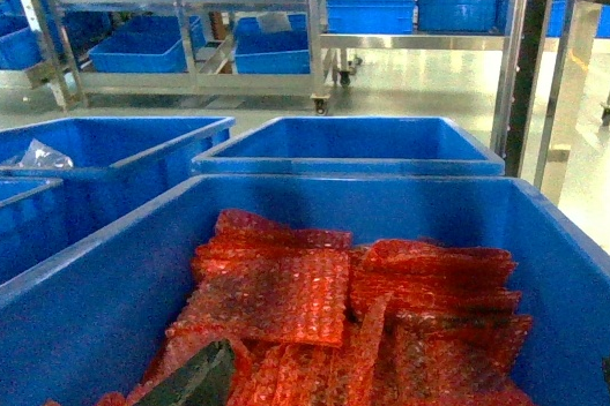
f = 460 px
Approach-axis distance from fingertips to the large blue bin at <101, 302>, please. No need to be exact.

17 cm

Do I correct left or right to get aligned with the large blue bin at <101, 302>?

left

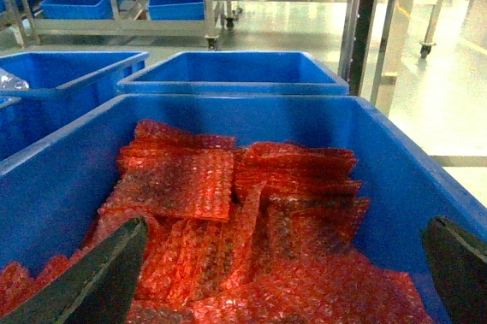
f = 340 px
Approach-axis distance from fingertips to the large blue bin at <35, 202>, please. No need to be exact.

15 cm

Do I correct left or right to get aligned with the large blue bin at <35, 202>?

left

